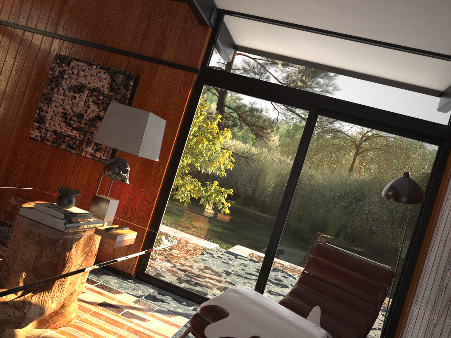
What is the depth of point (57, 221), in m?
2.11
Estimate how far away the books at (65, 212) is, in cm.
213.4
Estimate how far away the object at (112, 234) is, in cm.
217.0
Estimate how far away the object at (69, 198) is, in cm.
214.9
